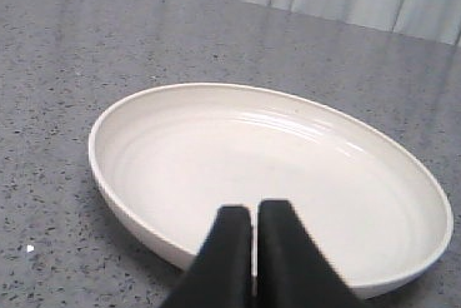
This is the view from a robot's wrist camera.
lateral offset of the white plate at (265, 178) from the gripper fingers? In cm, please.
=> right: 1.3 centimetres
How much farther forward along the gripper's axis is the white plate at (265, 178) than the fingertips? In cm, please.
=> about 21.5 centimetres
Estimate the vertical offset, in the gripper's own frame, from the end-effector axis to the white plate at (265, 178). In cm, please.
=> down: 11.1 centimetres
